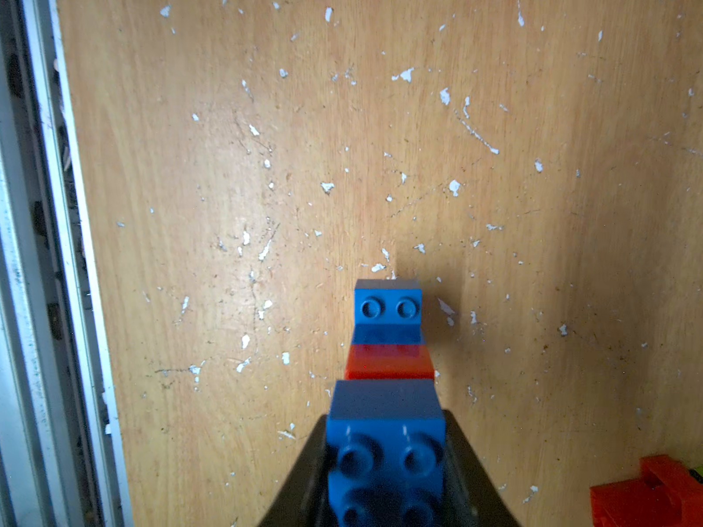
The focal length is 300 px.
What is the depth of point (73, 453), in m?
0.23
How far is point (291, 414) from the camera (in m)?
0.21
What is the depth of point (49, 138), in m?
0.20
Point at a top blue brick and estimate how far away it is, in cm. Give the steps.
Pixel: (389, 301)
Edge pixels: (354, 302), (421, 303)
Size in the image = sqrt((421 - 354)**2 + (303 - 302)**2) = 67 px
Real size ~ 3.1 cm
Depth = focal length * real size / size in the image = 300 * 3.1 / 67 = 13.9 cm
